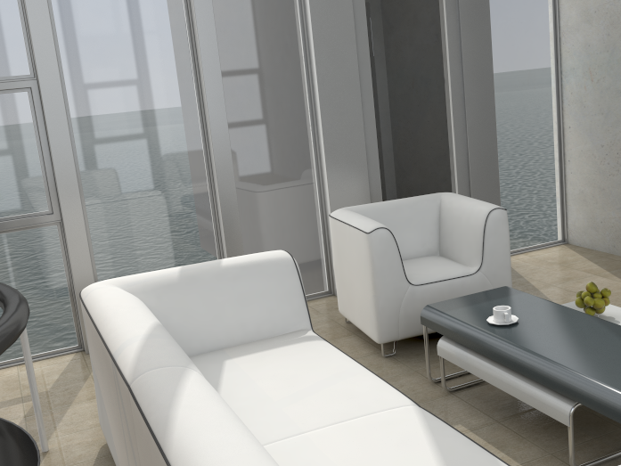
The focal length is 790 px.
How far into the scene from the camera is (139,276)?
3436mm

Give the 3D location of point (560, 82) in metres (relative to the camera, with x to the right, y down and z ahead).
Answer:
(1.88, -1.13, 5.85)

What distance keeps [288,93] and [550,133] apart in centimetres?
214

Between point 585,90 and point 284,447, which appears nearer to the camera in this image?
point 284,447

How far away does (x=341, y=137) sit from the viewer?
5.16m

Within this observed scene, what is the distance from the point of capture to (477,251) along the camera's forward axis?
4.23m

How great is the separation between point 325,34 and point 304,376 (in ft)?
8.91

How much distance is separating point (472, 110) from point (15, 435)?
11.6ft

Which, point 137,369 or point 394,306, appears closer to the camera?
point 137,369

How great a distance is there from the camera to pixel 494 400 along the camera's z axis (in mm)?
3473

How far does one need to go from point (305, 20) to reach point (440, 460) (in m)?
3.45

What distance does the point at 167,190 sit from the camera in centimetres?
490

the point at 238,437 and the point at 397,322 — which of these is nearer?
the point at 238,437

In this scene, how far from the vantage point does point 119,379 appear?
243cm

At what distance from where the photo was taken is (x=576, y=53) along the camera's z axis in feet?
18.5

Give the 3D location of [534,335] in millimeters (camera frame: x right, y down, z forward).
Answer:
(896, 411, 3118)

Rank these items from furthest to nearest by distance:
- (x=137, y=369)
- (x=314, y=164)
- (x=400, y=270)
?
(x=314, y=164) > (x=400, y=270) > (x=137, y=369)

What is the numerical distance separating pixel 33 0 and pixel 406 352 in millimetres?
2757

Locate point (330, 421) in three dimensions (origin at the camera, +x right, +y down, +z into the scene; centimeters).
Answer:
(6, 61, 258)

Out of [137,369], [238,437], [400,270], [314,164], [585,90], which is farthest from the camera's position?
[585,90]

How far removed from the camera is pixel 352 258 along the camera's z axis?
4.28 meters

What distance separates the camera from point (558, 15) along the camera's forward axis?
5.75 m

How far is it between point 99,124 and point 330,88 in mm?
1437
